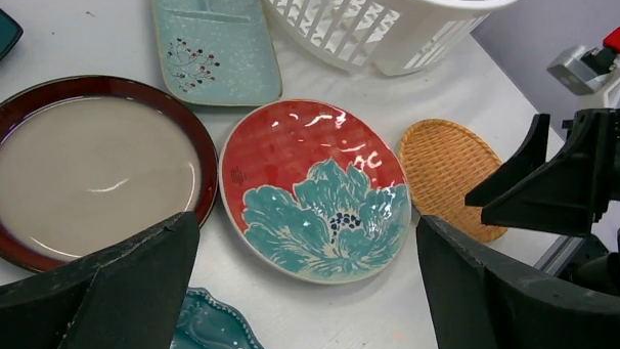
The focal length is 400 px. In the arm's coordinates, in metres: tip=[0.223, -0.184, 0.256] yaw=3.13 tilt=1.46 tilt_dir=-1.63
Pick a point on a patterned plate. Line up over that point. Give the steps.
Patterned plate: at (314, 193)
Going straight down, the gripper lands at: (206, 336)
Gap right in the image ≈ 0.091 m
Gap up in the image ≈ 0.154 m
Image right, in the arm's axes = (cos(yaw), sin(yaw)) = (cos(3.13), sin(3.13)) = (-1.000, 0.012)
Image up, in the arm's axes = (-sin(yaw), cos(yaw)) = (-0.012, -1.000)
Move = gap right × image right + gap up × image up = 0.091 × (-1.000, 0.012) + 0.154 × (-0.012, -1.000) = (-0.093, -0.153) m
Target = tip + move = (0.223, -0.184) + (-0.093, -0.153) = (0.130, -0.337) m
Length of the move = √((-0.093)² + (-0.153)²) = 0.179 m
Lined up before moving (within 0.02 m)? 0.179 ≥ 0.02, so no
